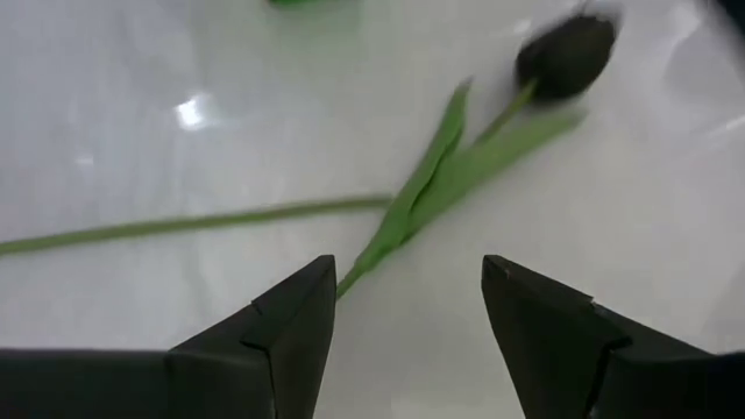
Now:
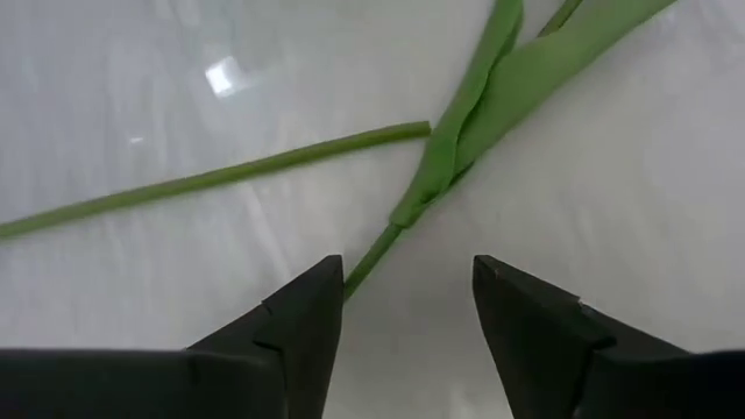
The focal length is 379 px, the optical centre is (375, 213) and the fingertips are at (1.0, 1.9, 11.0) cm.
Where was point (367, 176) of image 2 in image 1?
[335, 231]
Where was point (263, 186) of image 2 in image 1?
[251, 231]
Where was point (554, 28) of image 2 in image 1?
[486, 140]
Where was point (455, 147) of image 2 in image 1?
[408, 215]
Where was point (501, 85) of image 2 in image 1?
[441, 177]
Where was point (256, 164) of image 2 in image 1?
[248, 213]
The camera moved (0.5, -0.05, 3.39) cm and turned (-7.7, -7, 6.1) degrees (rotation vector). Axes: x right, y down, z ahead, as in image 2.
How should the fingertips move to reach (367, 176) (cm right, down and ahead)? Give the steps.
Match in image 1: (335, 231)
Lens distortion: small
With the camera's turn undone = (335, 231) rotated by (7.7, 7, -6.1) degrees = (381, 182)
Parallax in x = 381 - 367 = 14 px
Pixels from centre = 381 - 375 = 6 px
Depth = (focal length × move right - pixels from centre × move ahead) / parallax = (379 × 0.5 - 6 × 3.39) / 14 = (189.5 - 20.34) / 14 = 169.16 / 14 = 12.1 cm
Right of the camera = (x - centre x) × depth / focal length = (367 - 375) × 12.1 / 379 = -0.3 cm
Down from the camera = (y - centre y) × depth / focal length = (176 - 213) × 12.1 / 379 = -1.2 cm
Offset = (right, down, depth) - fingertips = (-0.3, -1.2, 12.1) - (1.0, 1.9, 11.0) = (-1.3, -3.1, 1.1) cm
Between the fingers? no
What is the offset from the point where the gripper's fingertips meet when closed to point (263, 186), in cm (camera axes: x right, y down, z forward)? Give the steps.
Match in image 1: (251, 231)
Lens distortion: small
With the camera's turn undone = (251, 231) rotated by (7.7, 7, -6.1) degrees = (300, 191)
Parallax in x = 300 - 263 = 37 px
Pixels from centre = 300 - 375 = -75 px
Depth = (focal length × move right - pixels from centre × move ahead) / parallax = (379 × 0.5 - (-75) × 3.39) / 37 = (189.5 - (-254.25)) / 37 = 443.75 / 37 = 12.0 cm
Right of the camera = (x - centre x) × depth / focal length = (263 - 375) × 12.0 / 379 = -3.5 cm
Down from the camera = (y - centre y) × depth / focal length = (186 - 213) × 12.0 / 379 = -0.9 cm
Offset = (right, down, depth) - fingertips = (-3.5, -0.9, 12.0) - (1.0, 1.9, 11.0) = (-4.5, -2.8, 1.0) cm
Between the fingers? no
